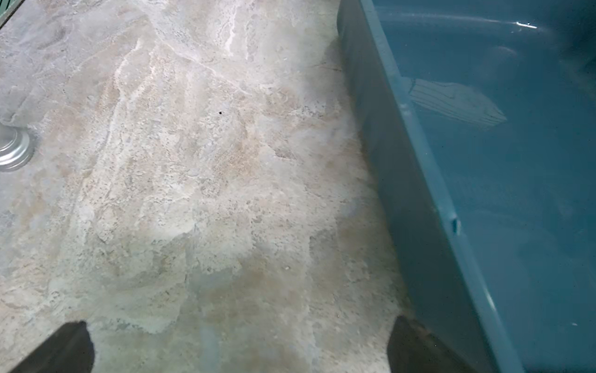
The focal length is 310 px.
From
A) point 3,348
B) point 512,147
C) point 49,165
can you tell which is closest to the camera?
point 3,348

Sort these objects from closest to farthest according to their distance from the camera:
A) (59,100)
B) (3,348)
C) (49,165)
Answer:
1. (3,348)
2. (49,165)
3. (59,100)

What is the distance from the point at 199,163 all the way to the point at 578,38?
1.194 feet

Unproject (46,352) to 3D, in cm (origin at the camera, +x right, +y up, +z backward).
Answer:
(-6.3, -3.9, -7.2)

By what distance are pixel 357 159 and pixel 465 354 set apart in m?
0.121

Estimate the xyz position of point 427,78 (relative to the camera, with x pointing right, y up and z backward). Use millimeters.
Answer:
(106, 86, -281)

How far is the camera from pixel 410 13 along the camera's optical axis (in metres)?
0.326

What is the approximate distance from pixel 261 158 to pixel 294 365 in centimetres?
11.2

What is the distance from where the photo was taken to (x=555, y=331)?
0.636 ft

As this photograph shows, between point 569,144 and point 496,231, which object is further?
point 569,144

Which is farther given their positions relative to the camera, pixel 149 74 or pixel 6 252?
pixel 149 74

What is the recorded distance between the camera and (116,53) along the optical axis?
0.756 feet

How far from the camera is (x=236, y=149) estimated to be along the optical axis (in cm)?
21.1

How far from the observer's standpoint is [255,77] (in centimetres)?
24.6

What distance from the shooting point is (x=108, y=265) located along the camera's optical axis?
0.523 feet

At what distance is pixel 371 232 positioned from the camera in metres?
0.203

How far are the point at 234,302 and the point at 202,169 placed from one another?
0.079 meters

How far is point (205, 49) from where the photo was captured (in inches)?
9.89

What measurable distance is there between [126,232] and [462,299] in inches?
6.34

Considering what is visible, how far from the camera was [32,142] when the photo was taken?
179 millimetres

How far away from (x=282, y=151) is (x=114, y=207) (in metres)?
0.113

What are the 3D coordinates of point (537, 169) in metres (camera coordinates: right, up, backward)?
(0.158, 0.013, -0.246)
